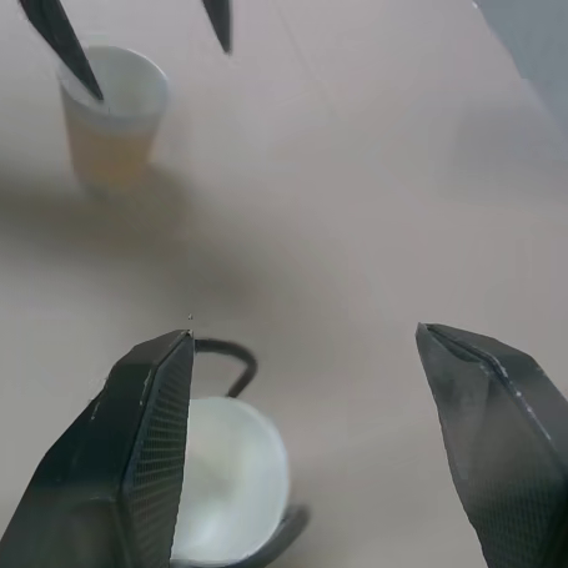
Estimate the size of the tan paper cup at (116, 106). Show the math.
Physical size ≈ 9.7 cm
Opposite edges: (107, 46), (129, 188)
Size in the image = √((129 - 107)² + (188 - 46)²) = 144 px
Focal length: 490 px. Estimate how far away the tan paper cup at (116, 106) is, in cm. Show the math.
Distance from the camera = focal length × physical size / size in the image = 490 × 9.7 / 144 = 33.0 cm
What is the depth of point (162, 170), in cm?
40.7
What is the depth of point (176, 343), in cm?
8.8
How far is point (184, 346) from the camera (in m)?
0.090
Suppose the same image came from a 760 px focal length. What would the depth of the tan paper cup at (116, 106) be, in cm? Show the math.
Distance from the camera = focal length × physical size / size in the image = 760 × 9.7 / 144 = 51.2 cm
